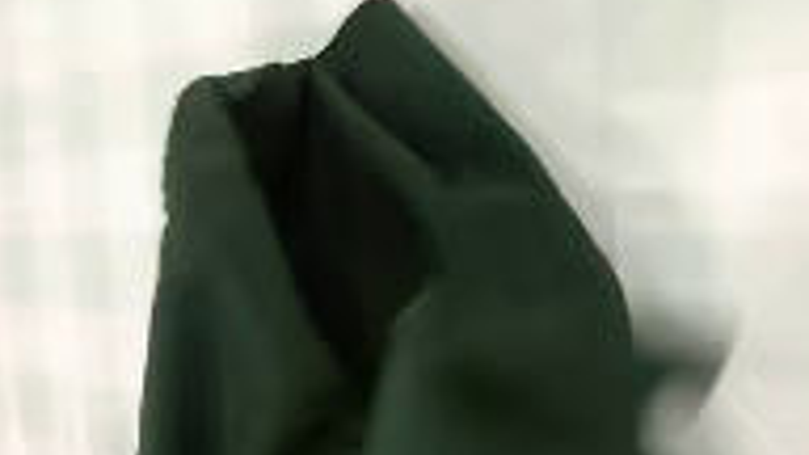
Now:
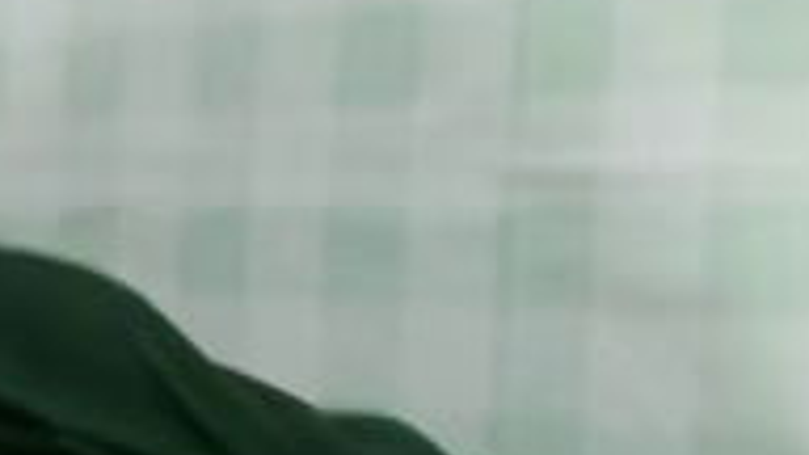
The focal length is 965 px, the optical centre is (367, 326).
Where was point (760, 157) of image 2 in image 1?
out of view
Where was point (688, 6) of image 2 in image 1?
out of view
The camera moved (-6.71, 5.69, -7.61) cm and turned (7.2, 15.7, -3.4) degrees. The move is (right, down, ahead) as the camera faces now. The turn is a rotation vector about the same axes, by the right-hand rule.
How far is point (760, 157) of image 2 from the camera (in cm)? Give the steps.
Same point in image 1: out of view, so can't triangulate
Depth ≈ 34.2 cm
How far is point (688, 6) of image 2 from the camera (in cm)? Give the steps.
Same point in image 1: out of view, so can't triangulate
Depth ≈ 35.3 cm
